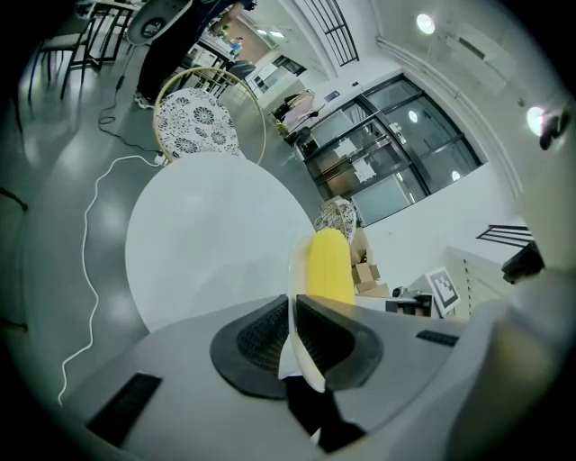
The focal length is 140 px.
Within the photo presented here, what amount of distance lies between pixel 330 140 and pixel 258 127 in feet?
6.96

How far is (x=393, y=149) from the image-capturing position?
9.051 ft

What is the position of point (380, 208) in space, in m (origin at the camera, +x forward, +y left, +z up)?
(3.079, -2.288, 0.548)

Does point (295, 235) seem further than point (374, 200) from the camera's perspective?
No

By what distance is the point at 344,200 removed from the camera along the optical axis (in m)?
0.81

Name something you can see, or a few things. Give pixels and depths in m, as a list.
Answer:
- corn (330, 266): 0.137 m

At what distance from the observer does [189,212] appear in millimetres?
173

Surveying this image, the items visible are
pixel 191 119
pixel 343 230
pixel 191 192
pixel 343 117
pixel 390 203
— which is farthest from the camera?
pixel 343 117

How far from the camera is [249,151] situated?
6.477 ft

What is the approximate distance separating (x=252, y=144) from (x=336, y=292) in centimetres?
263.0

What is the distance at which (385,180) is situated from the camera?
2965 millimetres

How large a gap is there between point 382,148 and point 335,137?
1.37 meters

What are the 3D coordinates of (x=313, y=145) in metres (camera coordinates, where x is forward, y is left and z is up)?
(3.735, -0.715, 2.580)

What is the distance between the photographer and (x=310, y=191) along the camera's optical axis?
3.28m

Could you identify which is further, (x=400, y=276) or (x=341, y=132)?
(x=341, y=132)

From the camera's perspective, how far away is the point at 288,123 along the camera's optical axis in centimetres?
335.3

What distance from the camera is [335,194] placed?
11.987 ft

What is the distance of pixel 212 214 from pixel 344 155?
417.5 centimetres
